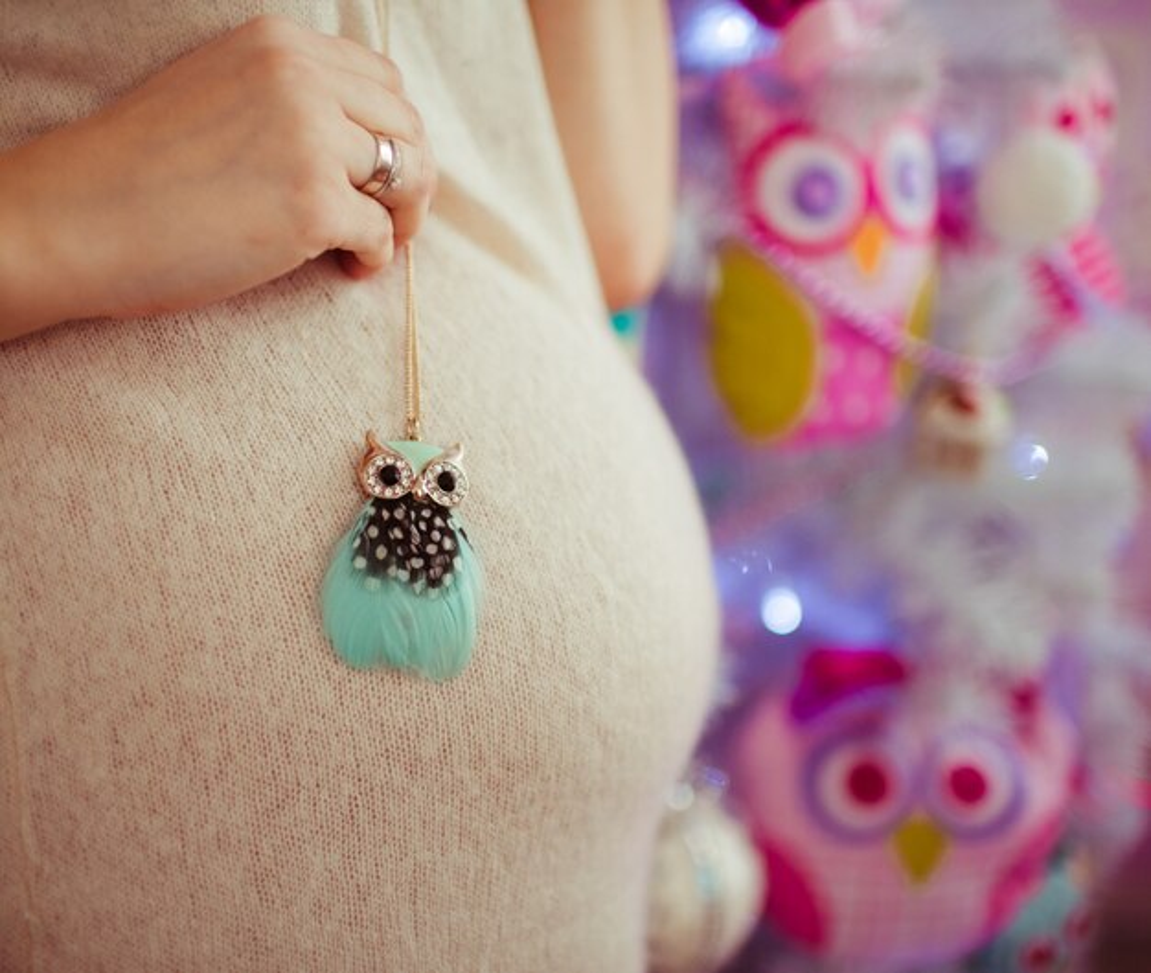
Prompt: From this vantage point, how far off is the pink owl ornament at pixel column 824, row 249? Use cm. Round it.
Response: 85 centimeters

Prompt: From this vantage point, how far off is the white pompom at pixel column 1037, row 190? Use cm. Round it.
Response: 87 centimeters

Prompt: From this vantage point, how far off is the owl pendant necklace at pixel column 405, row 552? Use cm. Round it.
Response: 56 centimeters

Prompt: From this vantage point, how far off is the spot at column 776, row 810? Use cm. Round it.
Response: 94 centimeters

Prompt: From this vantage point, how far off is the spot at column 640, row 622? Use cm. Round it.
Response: 60 centimeters

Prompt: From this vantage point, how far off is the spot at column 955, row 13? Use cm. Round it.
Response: 88 centimeters

